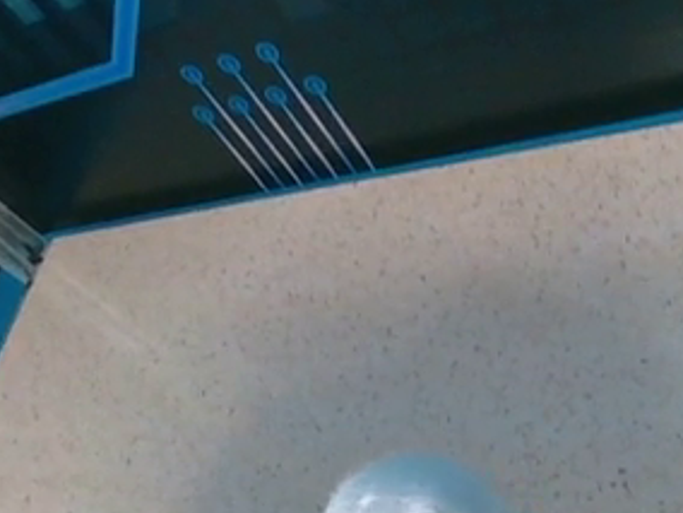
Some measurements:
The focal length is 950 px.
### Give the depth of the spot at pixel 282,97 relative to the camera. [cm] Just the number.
74.0

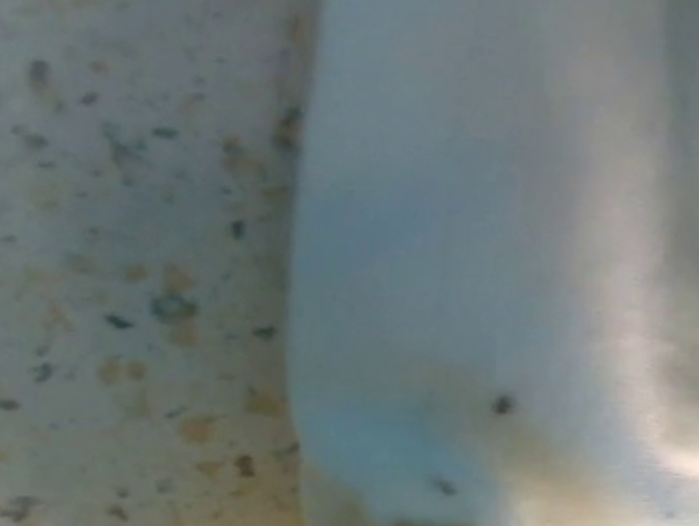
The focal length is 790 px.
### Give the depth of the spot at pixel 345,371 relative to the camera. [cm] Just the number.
8.2

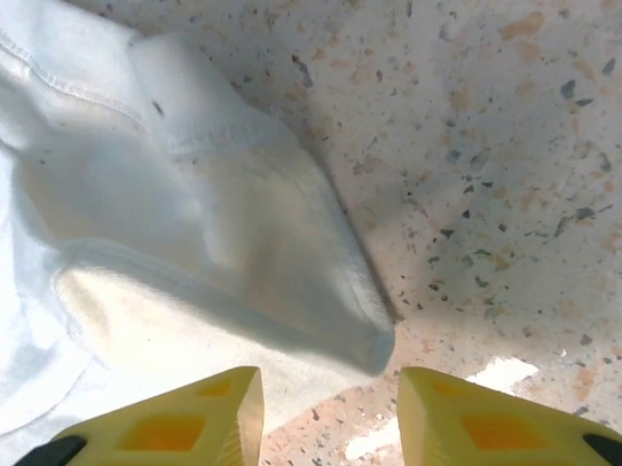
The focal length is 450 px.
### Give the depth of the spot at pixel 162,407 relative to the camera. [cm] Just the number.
7.3

